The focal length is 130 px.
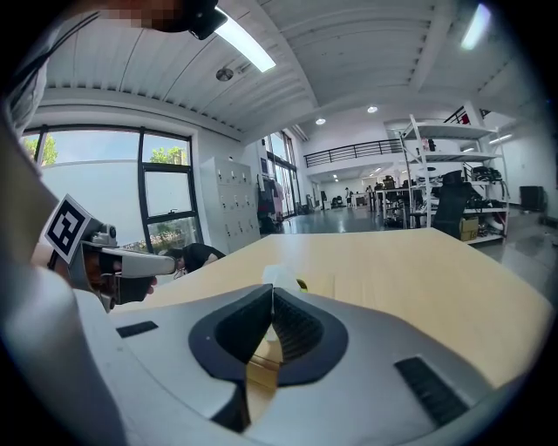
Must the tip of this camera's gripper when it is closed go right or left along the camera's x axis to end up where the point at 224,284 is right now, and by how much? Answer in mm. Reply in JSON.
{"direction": "left", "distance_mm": 150}

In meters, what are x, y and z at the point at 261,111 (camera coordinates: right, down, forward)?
(-0.295, -2.076, 2.024)

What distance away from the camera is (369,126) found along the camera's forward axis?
3122mm

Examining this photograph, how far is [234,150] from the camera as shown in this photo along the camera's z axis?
8.529 ft

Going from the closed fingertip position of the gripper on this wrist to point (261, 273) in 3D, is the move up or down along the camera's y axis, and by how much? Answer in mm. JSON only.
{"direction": "down", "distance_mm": 111}

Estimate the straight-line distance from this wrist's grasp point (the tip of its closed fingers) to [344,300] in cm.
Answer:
22.4

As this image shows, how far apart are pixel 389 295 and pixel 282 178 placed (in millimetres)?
4280

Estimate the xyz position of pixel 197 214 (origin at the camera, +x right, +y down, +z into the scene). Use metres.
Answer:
(-1.438, -0.139, 2.155)

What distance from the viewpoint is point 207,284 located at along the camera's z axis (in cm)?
35.6

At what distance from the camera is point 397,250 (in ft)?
1.228

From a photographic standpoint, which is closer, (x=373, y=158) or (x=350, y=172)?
(x=373, y=158)

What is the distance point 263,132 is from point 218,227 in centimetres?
210.0

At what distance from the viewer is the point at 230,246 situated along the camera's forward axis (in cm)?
194.7

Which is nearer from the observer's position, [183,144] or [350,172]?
[183,144]

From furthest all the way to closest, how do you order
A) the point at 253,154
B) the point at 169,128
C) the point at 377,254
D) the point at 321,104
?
the point at 253,154 > the point at 321,104 > the point at 169,128 > the point at 377,254

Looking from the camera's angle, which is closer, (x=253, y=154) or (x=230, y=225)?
(x=230, y=225)

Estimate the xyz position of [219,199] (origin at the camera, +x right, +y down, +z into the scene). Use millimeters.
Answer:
(-852, -329, 1817)

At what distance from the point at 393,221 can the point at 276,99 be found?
2937 millimetres

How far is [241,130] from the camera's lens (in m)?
2.548

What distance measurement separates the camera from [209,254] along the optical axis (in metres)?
1.163

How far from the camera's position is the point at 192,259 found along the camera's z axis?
110.5 centimetres

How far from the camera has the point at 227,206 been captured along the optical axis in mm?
1933

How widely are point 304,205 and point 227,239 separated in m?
3.096

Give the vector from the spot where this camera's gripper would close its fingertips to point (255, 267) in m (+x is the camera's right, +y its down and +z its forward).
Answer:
(-0.074, 0.108, 0.346)

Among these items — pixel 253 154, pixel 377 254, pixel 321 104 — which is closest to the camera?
pixel 377 254

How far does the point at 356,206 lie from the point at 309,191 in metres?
1.675

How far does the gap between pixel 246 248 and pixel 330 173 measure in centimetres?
445.7
